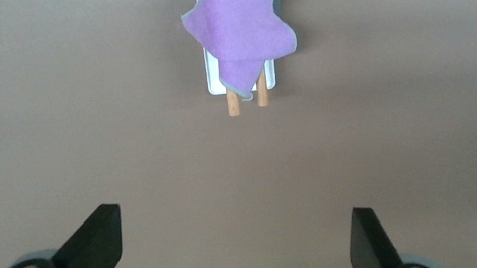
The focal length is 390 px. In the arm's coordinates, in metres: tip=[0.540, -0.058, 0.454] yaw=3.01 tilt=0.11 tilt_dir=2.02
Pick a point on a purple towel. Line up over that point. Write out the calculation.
Purple towel: at (233, 21)
Going straight down, the gripper lands at: (237, 85)
Offset right in the image: about -0.003 m
Offset up in the image: about 0.077 m
Image right, in the arm's axes = (cos(yaw), sin(yaw)) = (cos(3.01), sin(3.01)) = (-0.991, 0.131)
Image up, in the arm's axes = (-sin(yaw), cos(yaw)) = (-0.131, -0.991)
Move = offset right * image right + offset up * image up = -0.003 * (-0.991, 0.131) + 0.077 * (-0.131, -0.991) = (-0.007, -0.077) m
Target = tip + move = (0.540, -0.058) + (-0.007, -0.077) = (0.533, -0.135) m
Distance to move = sqrt((-0.007)^2 + (-0.077)^2) = 0.077 m
Lined up already (within 0.02 m)? 0.077 >= 0.02, so no
